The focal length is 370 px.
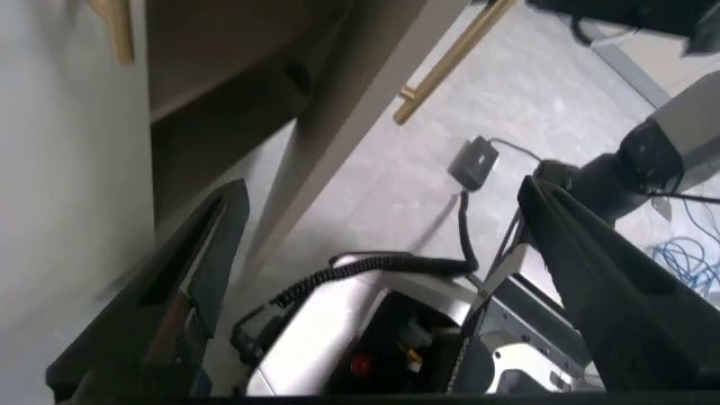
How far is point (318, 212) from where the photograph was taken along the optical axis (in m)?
0.81

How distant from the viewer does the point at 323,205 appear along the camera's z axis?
82.5 cm
